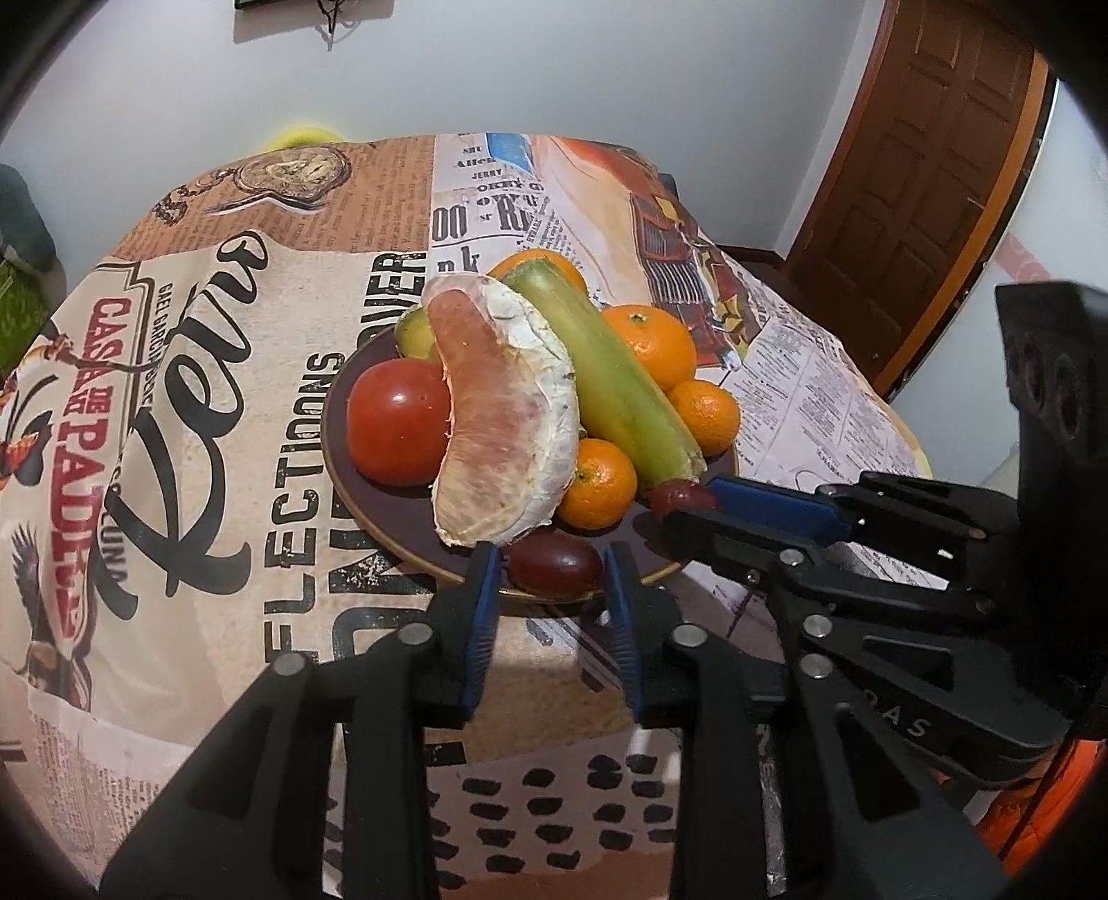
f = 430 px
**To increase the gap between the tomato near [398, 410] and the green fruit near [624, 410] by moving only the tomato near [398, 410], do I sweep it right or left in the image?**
left

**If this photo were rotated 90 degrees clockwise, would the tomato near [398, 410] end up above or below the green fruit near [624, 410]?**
above

